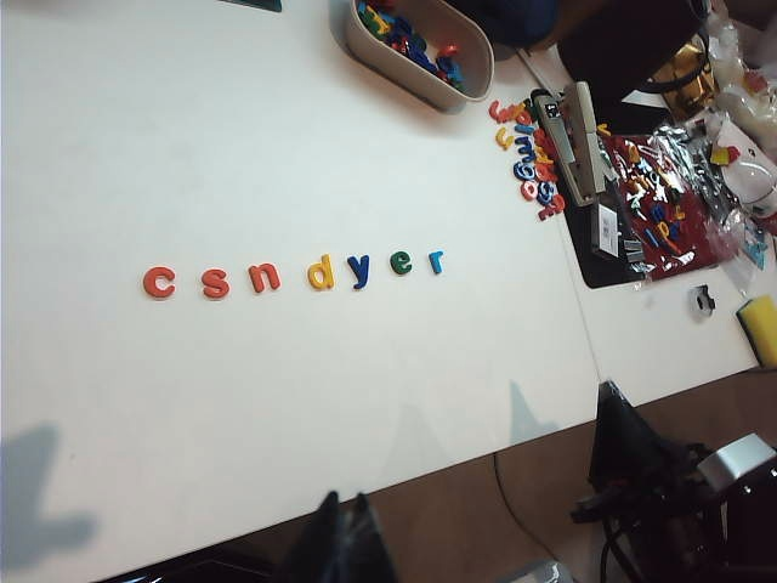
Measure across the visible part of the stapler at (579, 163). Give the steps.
Actual span ~ 14.8 cm
Opposite edges: (561, 98), (590, 203)
Span in the image = sqrt((590 - 561)**2 + (203 - 98)**2) = 109 px
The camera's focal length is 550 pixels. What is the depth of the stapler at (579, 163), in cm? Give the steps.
Depth = focal length * actual span / span in the image = 550 * 14.8 / 109 = 74.7 cm
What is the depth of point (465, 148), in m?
0.665
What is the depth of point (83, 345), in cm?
39.5
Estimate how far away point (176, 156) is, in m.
0.468
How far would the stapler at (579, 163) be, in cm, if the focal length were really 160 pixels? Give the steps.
Depth = focal length * actual span / span in the image = 160 * 14.8 / 109 = 21.7 cm
